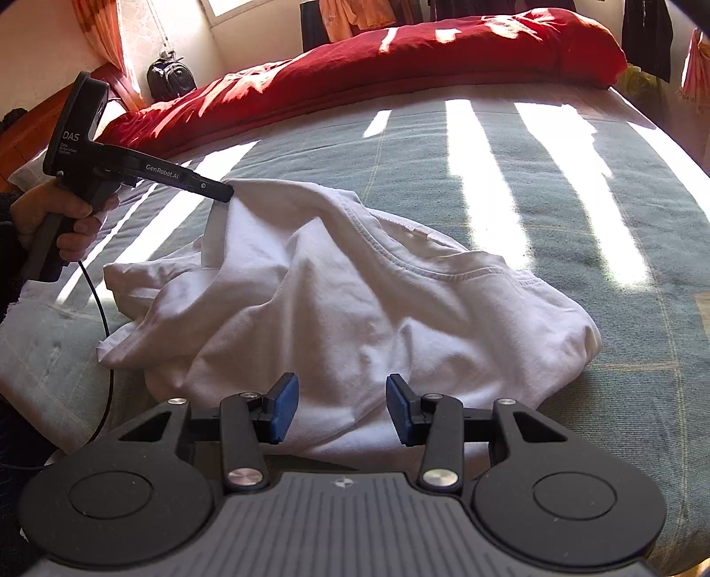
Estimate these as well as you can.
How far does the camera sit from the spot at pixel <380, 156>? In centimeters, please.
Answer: Approx. 45.4 cm.
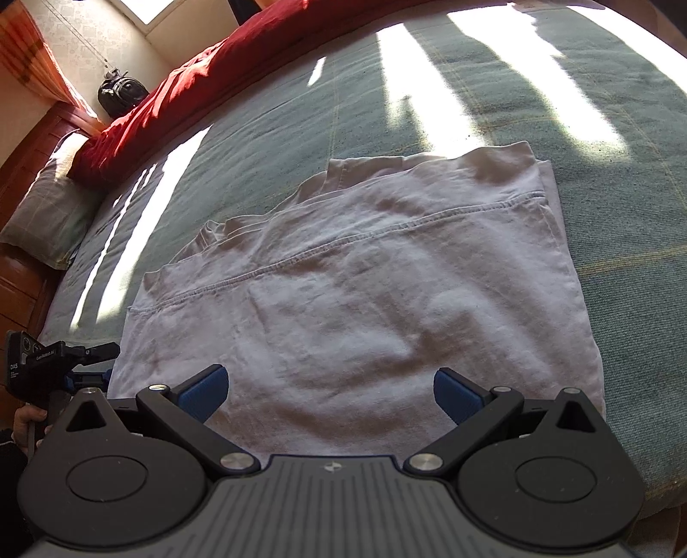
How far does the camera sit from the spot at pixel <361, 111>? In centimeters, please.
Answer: Approx. 33.2 cm.
